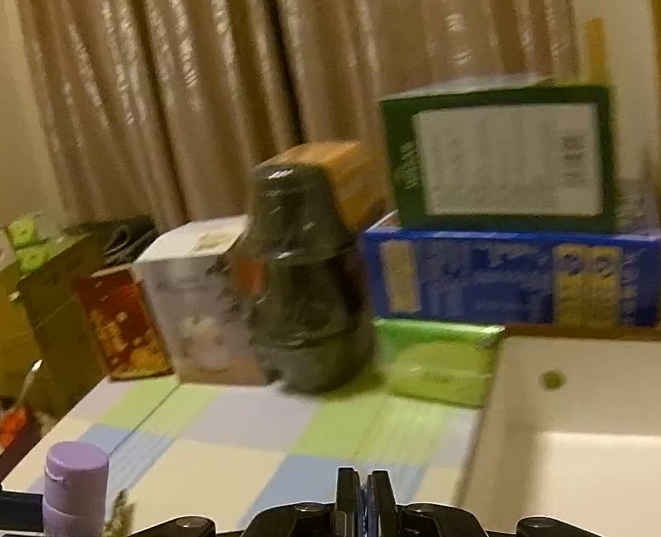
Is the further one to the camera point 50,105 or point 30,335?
point 50,105

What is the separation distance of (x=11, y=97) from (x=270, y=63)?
44.05 inches

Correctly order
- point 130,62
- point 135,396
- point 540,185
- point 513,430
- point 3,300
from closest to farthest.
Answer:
point 540,185 → point 513,430 → point 135,396 → point 3,300 → point 130,62

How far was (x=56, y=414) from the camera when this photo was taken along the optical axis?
123.9 centimetres

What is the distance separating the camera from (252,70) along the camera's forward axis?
1549mm

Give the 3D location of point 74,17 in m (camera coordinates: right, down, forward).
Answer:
(-0.921, -0.944, 1.645)

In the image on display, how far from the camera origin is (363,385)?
615mm

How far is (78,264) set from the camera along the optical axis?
1408 mm

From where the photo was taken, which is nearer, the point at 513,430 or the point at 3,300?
the point at 513,430

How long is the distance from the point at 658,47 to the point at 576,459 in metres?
0.463

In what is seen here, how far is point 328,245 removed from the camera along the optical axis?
1.736 ft

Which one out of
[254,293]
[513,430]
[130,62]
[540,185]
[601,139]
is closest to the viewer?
[601,139]

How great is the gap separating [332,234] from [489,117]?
19.2cm

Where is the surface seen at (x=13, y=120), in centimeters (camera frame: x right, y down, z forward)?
(-124.5, -63.2, 180.7)

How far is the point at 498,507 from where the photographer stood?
0.397 meters

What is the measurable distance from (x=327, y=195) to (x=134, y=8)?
4.777 ft

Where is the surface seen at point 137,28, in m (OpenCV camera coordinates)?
(-0.631, -0.808, 1.565)

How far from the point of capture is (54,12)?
1.680 m

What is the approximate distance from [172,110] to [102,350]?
113.8 cm

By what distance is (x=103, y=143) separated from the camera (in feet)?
6.061

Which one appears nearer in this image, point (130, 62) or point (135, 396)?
point (135, 396)

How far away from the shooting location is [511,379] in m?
0.462

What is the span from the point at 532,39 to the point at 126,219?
1432mm
